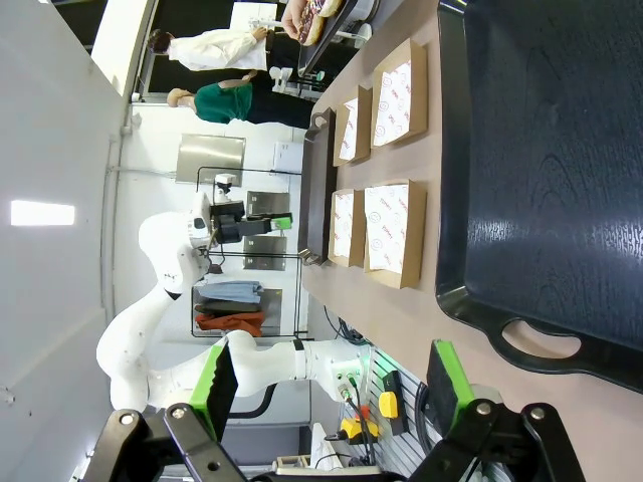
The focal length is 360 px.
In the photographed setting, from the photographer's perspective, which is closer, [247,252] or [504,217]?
[504,217]

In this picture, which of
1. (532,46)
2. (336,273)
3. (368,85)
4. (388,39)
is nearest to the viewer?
(532,46)

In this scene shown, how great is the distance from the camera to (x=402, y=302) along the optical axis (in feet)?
1.655

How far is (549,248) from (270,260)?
409.2 centimetres

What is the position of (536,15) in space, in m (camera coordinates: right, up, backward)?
(0.193, 0.215, -0.246)

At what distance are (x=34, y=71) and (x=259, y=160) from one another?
2.809 meters

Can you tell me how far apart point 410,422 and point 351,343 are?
0.325 meters

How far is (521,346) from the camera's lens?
27.7 cm

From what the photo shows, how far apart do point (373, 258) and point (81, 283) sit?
11.120 ft

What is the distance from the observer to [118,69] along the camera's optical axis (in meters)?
3.296

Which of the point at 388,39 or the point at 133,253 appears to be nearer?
the point at 388,39

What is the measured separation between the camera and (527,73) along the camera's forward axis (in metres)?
0.269

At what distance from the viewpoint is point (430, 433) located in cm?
63.3

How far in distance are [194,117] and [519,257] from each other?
438.5 centimetres

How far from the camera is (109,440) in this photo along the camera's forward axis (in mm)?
74

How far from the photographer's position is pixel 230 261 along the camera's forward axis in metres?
4.128

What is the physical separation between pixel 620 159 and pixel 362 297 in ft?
1.679

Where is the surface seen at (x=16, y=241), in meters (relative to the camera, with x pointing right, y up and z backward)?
(-2.036, 0.051, -1.780)

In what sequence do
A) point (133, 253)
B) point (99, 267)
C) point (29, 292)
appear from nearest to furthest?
point (29, 292) → point (99, 267) → point (133, 253)

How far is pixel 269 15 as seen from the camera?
107.89 inches

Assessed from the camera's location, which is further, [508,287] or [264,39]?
[264,39]

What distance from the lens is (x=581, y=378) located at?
0.214 m

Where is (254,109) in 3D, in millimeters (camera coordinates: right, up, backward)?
(-555, 1079, -2653)
